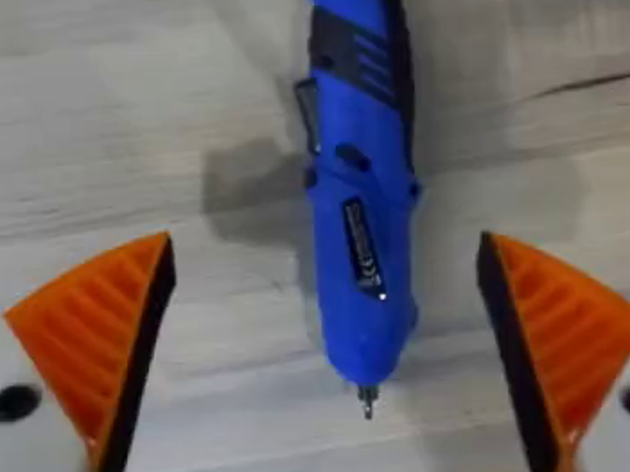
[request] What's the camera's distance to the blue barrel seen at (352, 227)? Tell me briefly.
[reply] Roughly 29.7 cm from the viewpoint.
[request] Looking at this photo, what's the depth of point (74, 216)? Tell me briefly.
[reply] Roughly 33.8 cm from the viewpoint.
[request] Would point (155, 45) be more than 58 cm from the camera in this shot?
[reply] Nope
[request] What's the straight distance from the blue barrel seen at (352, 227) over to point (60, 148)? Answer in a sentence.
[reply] They're about 15.3 cm apart.
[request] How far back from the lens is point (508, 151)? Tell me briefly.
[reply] 33.4 cm or so.
